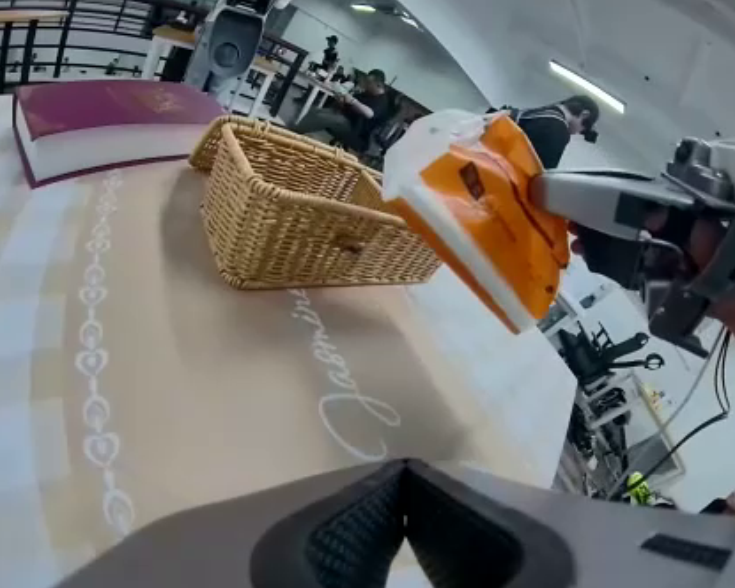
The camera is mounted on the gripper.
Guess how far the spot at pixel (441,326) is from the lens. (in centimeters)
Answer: 33.9 centimeters
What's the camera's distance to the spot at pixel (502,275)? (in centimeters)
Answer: 17.4 centimeters
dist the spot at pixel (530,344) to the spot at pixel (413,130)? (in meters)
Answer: 0.507 meters
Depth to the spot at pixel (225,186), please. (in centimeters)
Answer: 19.6 centimeters
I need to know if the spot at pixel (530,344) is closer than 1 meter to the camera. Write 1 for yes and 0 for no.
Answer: 1
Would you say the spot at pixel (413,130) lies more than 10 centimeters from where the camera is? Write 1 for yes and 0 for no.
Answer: 1
